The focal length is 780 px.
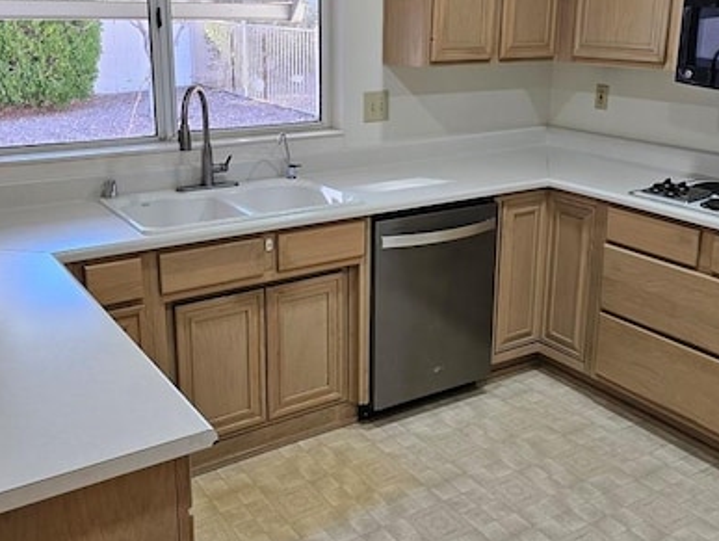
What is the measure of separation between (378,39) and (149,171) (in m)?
1.11

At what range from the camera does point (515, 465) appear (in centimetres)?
273

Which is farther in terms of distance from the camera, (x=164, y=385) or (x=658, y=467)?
(x=658, y=467)

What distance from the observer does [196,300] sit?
2497 mm

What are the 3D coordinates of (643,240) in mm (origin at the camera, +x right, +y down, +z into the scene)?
(1023, -109, 2796)

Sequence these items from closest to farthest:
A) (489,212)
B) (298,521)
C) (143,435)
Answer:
(143,435) → (298,521) → (489,212)

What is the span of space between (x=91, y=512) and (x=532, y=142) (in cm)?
304

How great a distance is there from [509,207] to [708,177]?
848mm

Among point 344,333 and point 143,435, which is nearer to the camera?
point 143,435

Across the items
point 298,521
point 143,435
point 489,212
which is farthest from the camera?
point 489,212

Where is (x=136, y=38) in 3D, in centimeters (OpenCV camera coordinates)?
(-81, -85, 280)

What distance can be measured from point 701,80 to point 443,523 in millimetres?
1766

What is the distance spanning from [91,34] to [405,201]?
125 cm

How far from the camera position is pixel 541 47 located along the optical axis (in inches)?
132

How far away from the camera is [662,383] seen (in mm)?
2842

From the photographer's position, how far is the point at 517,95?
3.72m

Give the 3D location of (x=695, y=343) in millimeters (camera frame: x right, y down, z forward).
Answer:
(1159, 247, 2698)

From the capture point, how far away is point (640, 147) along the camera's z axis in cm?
340

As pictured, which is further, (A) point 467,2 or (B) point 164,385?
(A) point 467,2

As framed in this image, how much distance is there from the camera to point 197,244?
240cm

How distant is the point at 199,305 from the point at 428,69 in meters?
1.56

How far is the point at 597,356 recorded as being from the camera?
310cm

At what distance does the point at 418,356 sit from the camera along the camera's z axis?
2971mm
